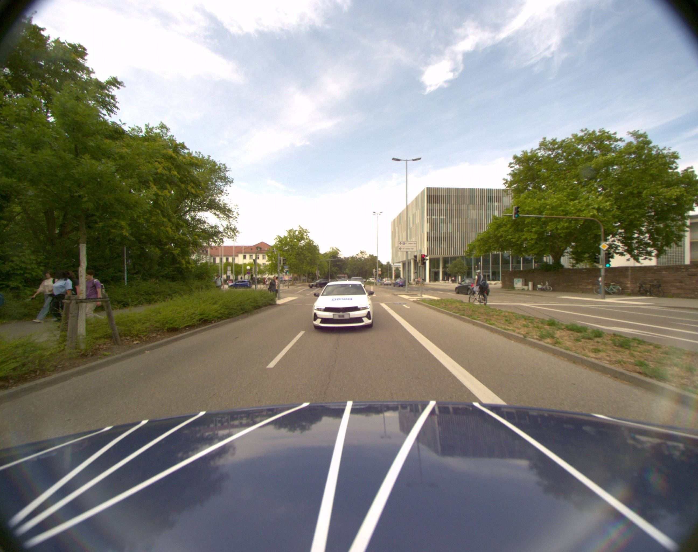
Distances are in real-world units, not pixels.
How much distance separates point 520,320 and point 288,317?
341 inches

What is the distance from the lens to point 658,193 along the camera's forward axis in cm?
1838

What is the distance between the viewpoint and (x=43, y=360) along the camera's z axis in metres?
3.87

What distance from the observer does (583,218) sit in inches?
710

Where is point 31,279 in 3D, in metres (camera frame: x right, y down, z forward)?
(-11.73, 0.01, 9.02)

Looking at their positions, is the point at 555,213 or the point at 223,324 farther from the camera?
the point at 555,213

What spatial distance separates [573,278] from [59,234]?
126ft

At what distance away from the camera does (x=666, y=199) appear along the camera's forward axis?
18.4 m

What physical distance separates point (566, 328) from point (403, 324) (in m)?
4.99

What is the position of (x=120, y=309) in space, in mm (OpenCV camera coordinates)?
(-10828, 1421, 11532)

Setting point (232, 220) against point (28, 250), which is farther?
point (232, 220)

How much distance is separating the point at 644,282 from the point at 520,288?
11080 millimetres

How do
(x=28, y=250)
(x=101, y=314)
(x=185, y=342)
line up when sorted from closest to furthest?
(x=101, y=314) → (x=185, y=342) → (x=28, y=250)

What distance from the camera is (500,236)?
92.9 ft

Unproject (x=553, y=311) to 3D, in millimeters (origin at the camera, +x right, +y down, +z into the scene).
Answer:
(9590, 1529, 11572)

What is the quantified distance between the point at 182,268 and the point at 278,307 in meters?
7.78

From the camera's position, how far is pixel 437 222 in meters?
71.8

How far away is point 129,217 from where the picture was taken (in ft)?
16.3

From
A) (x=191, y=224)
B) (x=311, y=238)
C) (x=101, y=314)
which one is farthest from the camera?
(x=311, y=238)

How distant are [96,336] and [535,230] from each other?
2711 cm

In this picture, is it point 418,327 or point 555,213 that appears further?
point 555,213

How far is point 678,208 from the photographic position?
1872cm

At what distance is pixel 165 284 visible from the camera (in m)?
15.2
